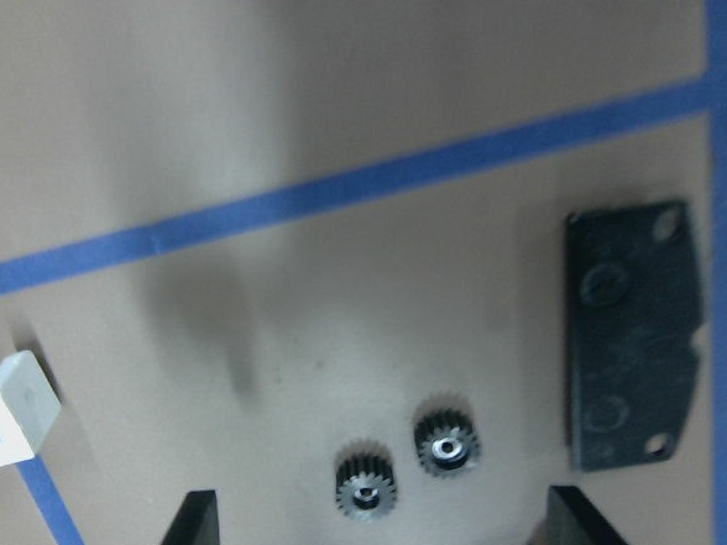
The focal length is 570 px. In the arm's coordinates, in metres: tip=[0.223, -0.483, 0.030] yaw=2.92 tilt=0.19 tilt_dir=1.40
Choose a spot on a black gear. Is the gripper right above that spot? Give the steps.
Black gear: at (445, 435)
Where the gripper would land: (369, 427)
Offset right in the picture: about 0.024 m
Offset up in the picture: about 0.001 m
Picture right, in the arm's axes = (cos(yaw), sin(yaw)) = (cos(2.92), sin(2.92)) = (-0.976, 0.220)
Picture up, in the arm's axes = (-sin(yaw), cos(yaw)) = (-0.220, -0.976)
Move = offset right * picture right + offset up * picture up = 0.024 * (-0.976, 0.220) + 0.001 * (-0.220, -0.976) = (-0.024, 0.004) m
New position = tip + move = (0.223, -0.483) + (-0.024, 0.004) = (0.199, -0.479) m
Distance to move = sqrt((-0.024)^2 + 0.004^2) = 0.024 m
Lined up (within 0.02 m)? 0.024 >= 0.02, so no
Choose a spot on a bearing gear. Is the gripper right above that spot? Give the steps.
Bearing gear: at (365, 478)
Where the gripper would land: (369, 427)
Offset right in the picture: about -0.002 m
Offset up in the picture: about -0.020 m
Picture right, in the arm's axes = (cos(yaw), sin(yaw)) = (cos(2.92), sin(2.92)) = (-0.976, 0.220)
Picture up, in the arm's axes = (-sin(yaw), cos(yaw)) = (-0.220, -0.976)
Move = offset right * picture right + offset up * picture up = -0.002 * (-0.976, 0.220) + (-0.020) * (-0.220, -0.976) = (0.006, 0.019) m
New position = tip + move = (0.223, -0.483) + (0.006, 0.019) = (0.229, -0.464) m
Distance to move = sqrt(0.006^2 + 0.019^2) = 0.01992 m
Lined up (within 0.02 m)? 0.01992 < 0.02, so yes
